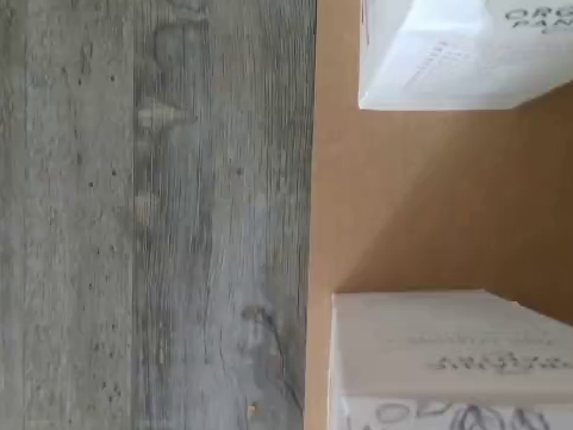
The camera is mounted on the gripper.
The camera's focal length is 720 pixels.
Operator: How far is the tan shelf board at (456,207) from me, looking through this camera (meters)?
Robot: The camera is 0.302 meters from the tan shelf board at (456,207).
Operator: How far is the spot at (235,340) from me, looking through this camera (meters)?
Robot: The camera is 0.378 meters from the spot at (235,340).
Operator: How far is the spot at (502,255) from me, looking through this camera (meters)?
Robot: The camera is 0.300 meters from the spot at (502,255).
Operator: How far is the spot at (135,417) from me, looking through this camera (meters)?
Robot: The camera is 0.379 meters from the spot at (135,417).
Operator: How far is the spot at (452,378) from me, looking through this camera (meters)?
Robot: The camera is 0.133 meters from the spot at (452,378).
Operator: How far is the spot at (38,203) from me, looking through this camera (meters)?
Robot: The camera is 0.378 meters from the spot at (38,203).
